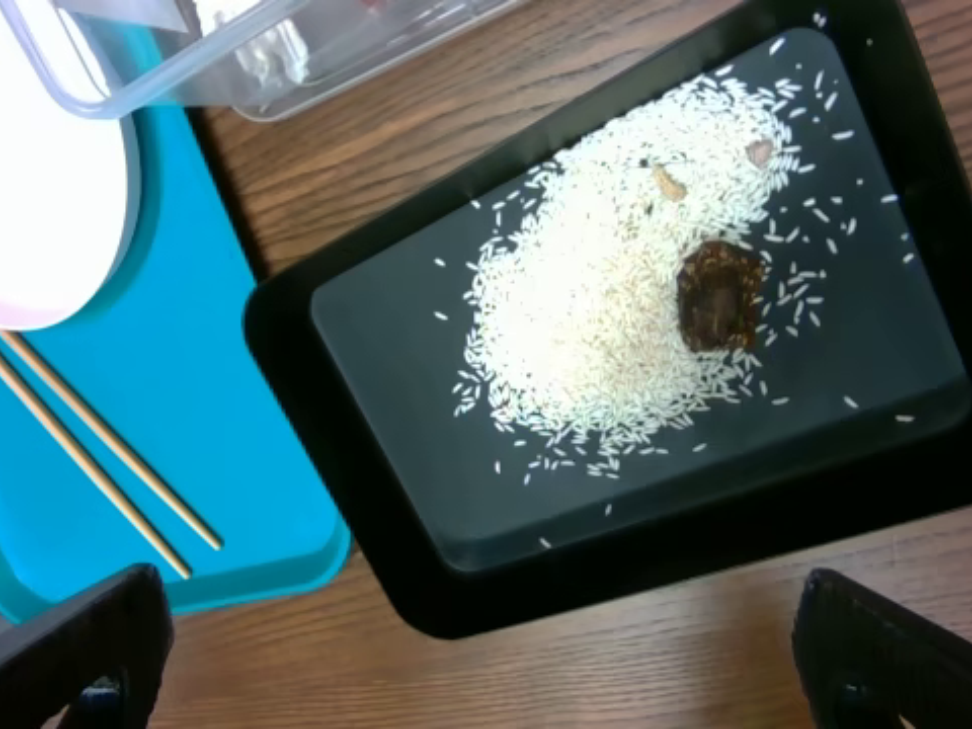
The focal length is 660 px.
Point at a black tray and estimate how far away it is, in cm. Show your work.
Position in the image: (819, 472)
Edges: (552, 115), (723, 566)
Size in the image = √((723 - 552)² + (566 - 115)²) = 482 px
True size ≈ 19.5 cm
Depth = focal length × true size / size in the image = 660 × 19.5 / 482 = 26.7 cm
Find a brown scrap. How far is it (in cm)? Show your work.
Position in the image: (719, 280)
Edges: (719, 241), (719, 349)
Size in the image = 349 - 241 = 108 px
True size ≈ 4.3 cm
Depth = focal length × true size / size in the image = 660 × 4.3 / 108 = 26.3 cm
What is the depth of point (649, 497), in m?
0.30
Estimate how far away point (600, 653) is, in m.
0.33
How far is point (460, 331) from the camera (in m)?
0.30
